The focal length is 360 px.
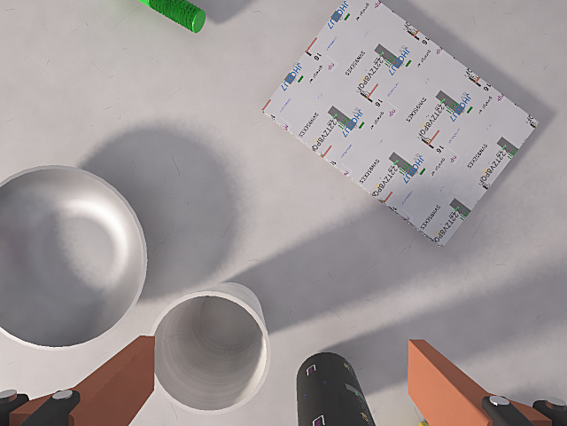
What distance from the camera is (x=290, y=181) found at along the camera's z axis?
1.039ft

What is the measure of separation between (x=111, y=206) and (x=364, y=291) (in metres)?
0.234

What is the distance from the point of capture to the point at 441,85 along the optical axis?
0.998 feet

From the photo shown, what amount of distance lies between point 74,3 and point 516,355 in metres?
0.503

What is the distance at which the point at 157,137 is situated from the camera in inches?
12.50

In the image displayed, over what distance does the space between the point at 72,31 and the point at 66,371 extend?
0.306 meters

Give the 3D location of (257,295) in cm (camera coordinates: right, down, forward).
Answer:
(-2.3, 7.4, 31.9)

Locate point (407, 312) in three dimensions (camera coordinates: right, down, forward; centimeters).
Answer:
(11.0, 8.9, 31.7)

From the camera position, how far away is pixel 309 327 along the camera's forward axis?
31.9 centimetres

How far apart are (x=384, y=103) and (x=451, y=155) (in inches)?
2.88

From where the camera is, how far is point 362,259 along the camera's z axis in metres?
0.317

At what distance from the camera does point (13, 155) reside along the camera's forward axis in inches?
12.59

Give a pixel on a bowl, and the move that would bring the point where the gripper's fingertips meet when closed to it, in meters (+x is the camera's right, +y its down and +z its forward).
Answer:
[66,257], offset (-0.192, -0.024, 0.168)

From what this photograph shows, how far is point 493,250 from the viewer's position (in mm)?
315

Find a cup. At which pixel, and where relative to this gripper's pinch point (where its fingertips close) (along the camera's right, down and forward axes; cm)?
[212,350], offset (-6.0, 5.3, 15.3)

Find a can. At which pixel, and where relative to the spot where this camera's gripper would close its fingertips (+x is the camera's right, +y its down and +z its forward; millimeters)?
[330, 393], offset (33, 61, 96)

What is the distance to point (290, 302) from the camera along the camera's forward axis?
0.319m

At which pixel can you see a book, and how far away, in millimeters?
(400, 116), 305 millimeters
